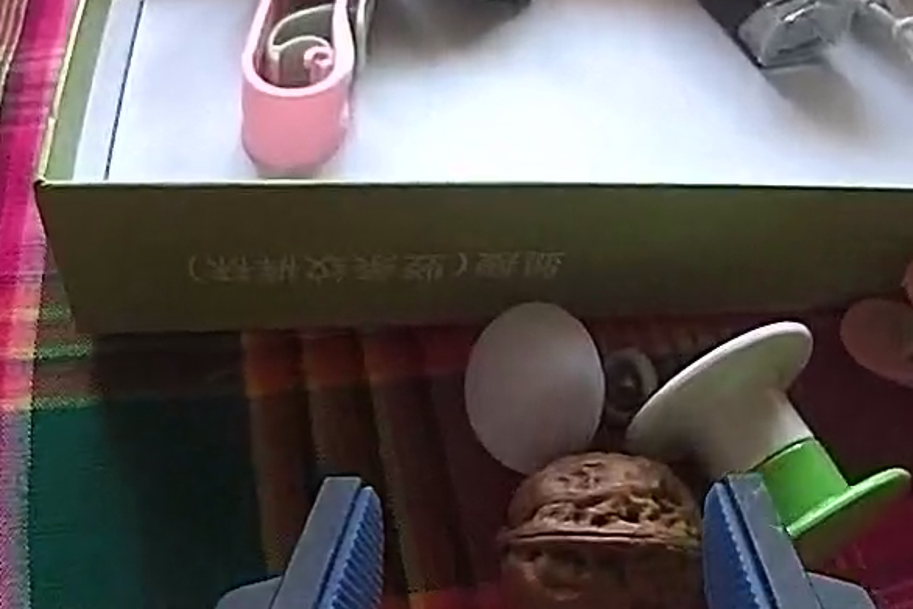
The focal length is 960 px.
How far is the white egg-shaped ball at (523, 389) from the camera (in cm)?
13.9
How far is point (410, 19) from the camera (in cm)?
21.6
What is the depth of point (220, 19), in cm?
20.4
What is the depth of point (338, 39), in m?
0.180
